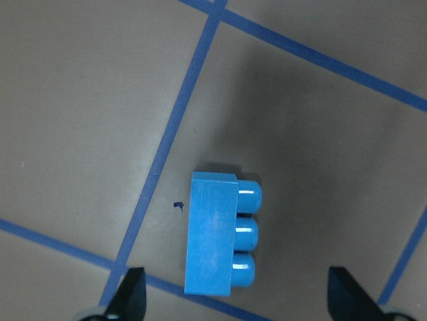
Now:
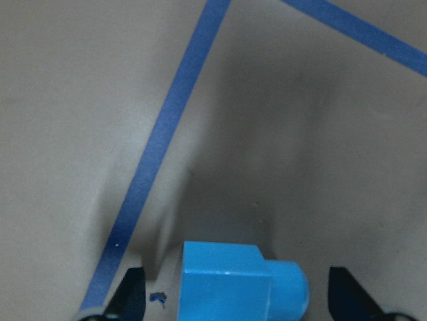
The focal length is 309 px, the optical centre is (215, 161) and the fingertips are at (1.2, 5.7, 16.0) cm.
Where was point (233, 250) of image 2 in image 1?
[220, 174]
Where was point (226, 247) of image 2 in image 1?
[216, 173]
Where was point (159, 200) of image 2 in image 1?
[178, 147]
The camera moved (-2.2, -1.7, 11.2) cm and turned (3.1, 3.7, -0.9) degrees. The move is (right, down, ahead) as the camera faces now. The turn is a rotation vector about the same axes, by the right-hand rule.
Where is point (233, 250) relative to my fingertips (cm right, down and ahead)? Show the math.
In image 1: (220, 174)
Lens distortion: small
Without the rotation = (220, 174) rotated by (-3.1, -3.7, 0.9) degrees = (200, 191)
Parallax in y = 191 - 250 = -59 px
Pixels from centre = 191 - 161 = 30 px
Depth = (focal length × move down - pixels from centre × move ahead) / parallax = (309 × (-1.7) - 30 × 11.2) / (-59) = (-525.3 - 336) / (-59) = -861.3 / (-59) = 14.6 cm
Right of the camera = (x - centre x) × depth / focal length = (233 - 215) × 14.6 / 309 = 0.9 cm
Down from the camera = (y - centre y) × depth / focal length = (250 - 161) × 14.6 / 309 = 4.2 cm
From the fingertips = (right, down, depth) - fingertips = (0.9, 4.2, 14.6) - (1.2, 5.7, 16.0) = (-0.3, -1.5, -1.4) cm
Would the fingertips close on that exact spot? maybe
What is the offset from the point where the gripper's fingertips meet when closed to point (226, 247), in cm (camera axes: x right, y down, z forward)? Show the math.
In image 1: (216, 173)
Lens distortion: small
Without the rotation = (216, 173) rotated by (-3.1, -3.7, 0.9) degrees = (196, 190)
Parallax in y = 190 - 247 = -57 px
Pixels from centre = 190 - 161 = 29 px
Depth = (focal length × move down - pixels from centre × move ahead) / parallax = (309 × (-1.7) - 29 × 11.2) / (-57) = (-525.3 - 324.8) / (-57) = -850.1 / (-57) = 14.9 cm
Right of the camera = (x - centre x) × depth / focal length = (226 - 215) × 14.9 / 309 = 0.5 cm
Down from the camera = (y - centre y) × depth / focal length = (247 - 161) × 14.9 / 309 = 4.1 cm
From the fingertips = (right, down, depth) - fingertips = (0.5, 4.1, 14.9) - (1.2, 5.7, 16.0) = (-0.7, -1.6, -1.1) cm
Would the fingertips close on that exact spot? maybe
